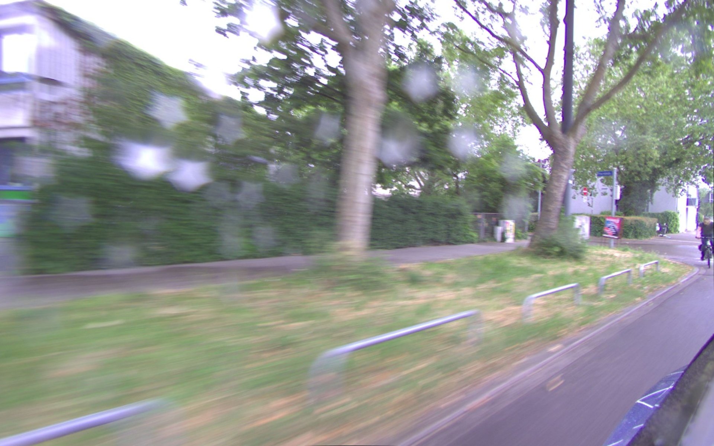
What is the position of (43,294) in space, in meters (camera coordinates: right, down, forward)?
(-4.30, 1.02, 5.14)

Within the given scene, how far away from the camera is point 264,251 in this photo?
9.49 m

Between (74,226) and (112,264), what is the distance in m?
0.94

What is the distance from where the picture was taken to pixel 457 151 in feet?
43.0

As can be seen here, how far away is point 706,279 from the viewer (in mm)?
9775

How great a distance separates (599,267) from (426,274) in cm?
567

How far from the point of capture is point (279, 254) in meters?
9.95

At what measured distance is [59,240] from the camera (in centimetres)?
686

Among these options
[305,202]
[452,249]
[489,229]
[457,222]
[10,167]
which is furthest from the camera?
[489,229]

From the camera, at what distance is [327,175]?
1108 cm

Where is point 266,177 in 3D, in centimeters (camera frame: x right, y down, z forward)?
(-242, -111, 1039)

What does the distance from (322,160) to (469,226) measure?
7621 mm

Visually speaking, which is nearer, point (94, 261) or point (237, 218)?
point (94, 261)

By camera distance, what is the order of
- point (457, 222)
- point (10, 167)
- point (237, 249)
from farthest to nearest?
point (457, 222)
point (237, 249)
point (10, 167)

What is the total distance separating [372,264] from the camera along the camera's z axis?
271 inches

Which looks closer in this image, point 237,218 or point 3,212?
point 3,212

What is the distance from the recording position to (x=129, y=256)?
7.57 m

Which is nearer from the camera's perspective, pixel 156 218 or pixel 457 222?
pixel 156 218

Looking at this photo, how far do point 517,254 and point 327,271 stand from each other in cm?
812

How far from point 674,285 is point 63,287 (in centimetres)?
1224

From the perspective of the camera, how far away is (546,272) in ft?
28.8

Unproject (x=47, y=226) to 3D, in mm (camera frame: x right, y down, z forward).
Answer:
(-5575, 142, 6760)

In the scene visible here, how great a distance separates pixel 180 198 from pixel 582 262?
11.3 meters
